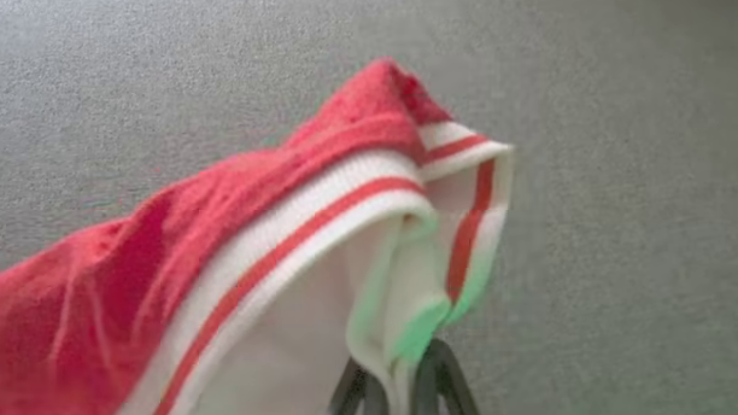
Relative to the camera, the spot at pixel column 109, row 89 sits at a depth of 25 centimeters.
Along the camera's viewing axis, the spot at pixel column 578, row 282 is 19 centimeters out.
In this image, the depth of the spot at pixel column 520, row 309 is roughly 18 centimeters.
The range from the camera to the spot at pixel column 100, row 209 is 21 centimeters.
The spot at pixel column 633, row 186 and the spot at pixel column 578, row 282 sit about 5 centimeters from each other.
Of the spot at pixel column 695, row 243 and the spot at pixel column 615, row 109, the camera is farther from the spot at pixel column 615, row 109.
